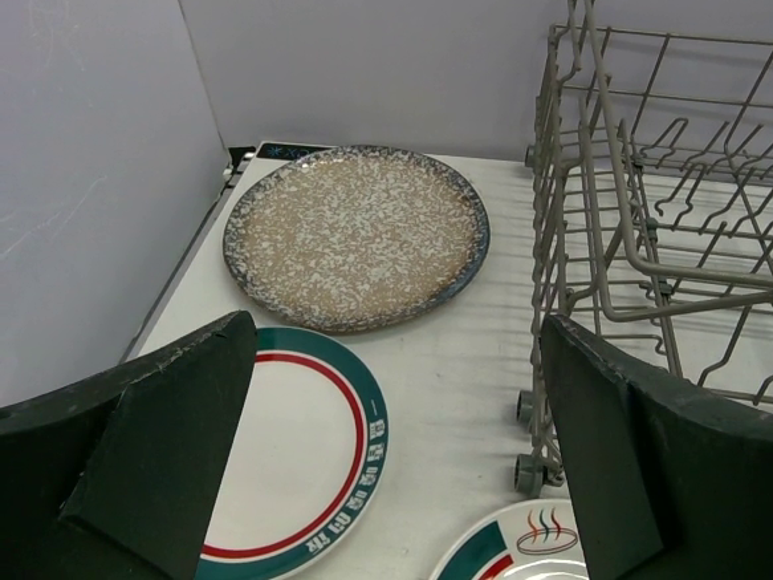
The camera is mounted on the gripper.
- How far are the pincers' tips from the oval plate located at [525, 540] in cm? Return JSON.
- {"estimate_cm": 26.4}
